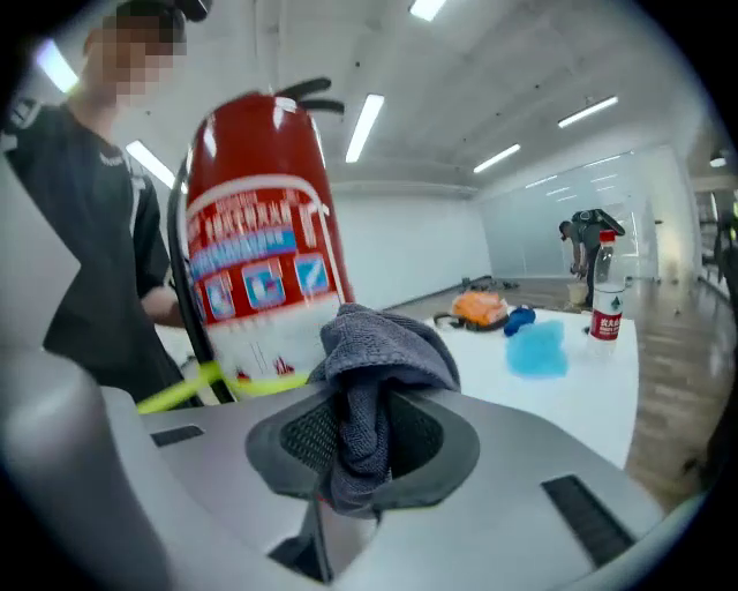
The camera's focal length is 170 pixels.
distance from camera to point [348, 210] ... 137.9 inches
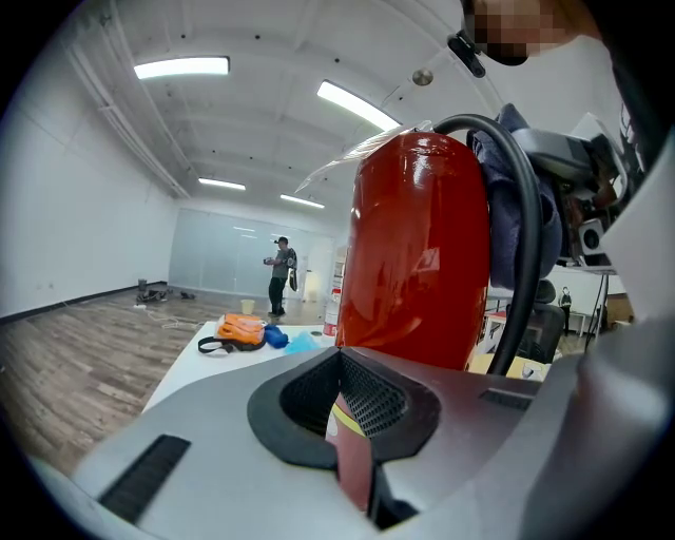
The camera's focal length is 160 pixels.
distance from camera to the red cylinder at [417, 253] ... 4.2 inches
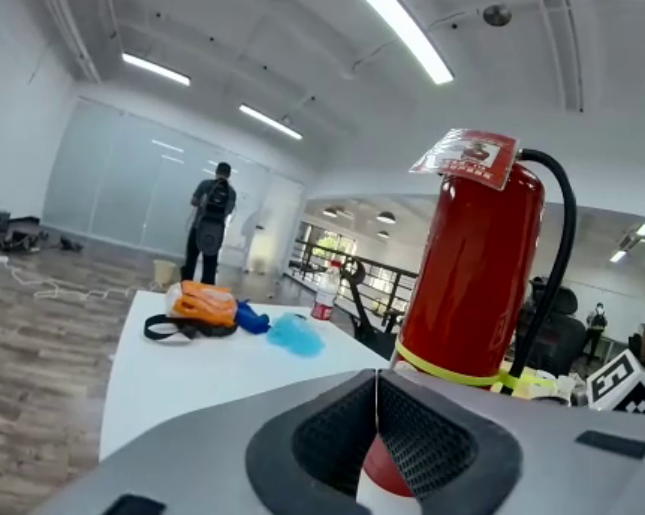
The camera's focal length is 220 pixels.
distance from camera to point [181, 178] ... 158.9 inches
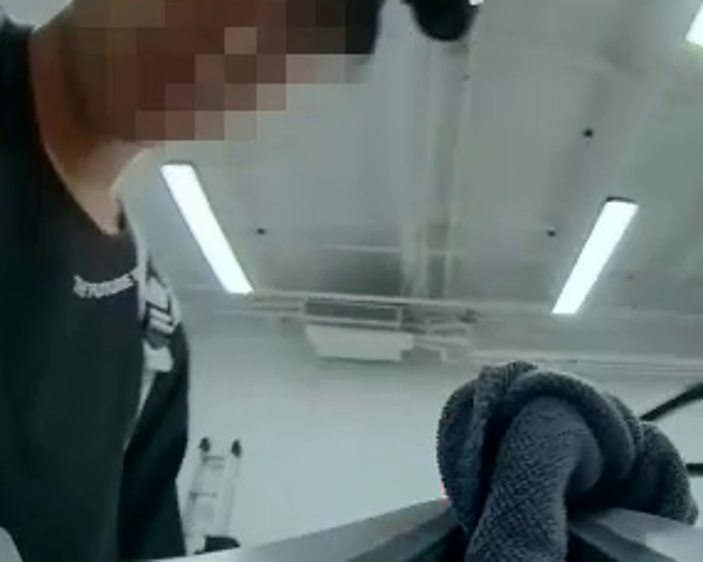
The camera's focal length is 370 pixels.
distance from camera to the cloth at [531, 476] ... 2.9 inches
